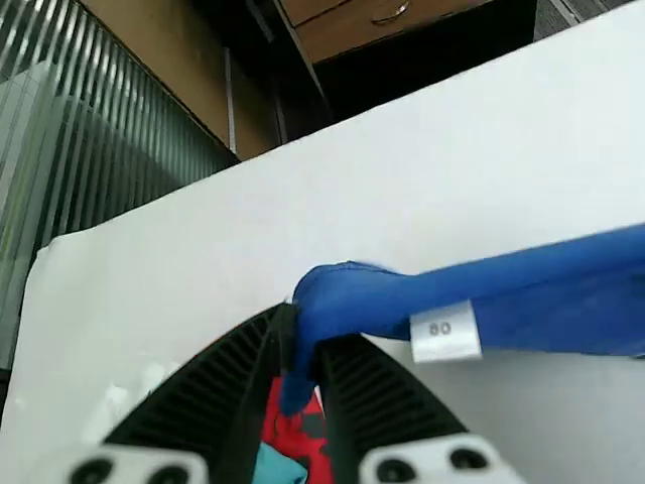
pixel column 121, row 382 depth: 46.1 cm
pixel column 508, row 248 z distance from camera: 38.3 cm
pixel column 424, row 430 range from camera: 8.2 cm
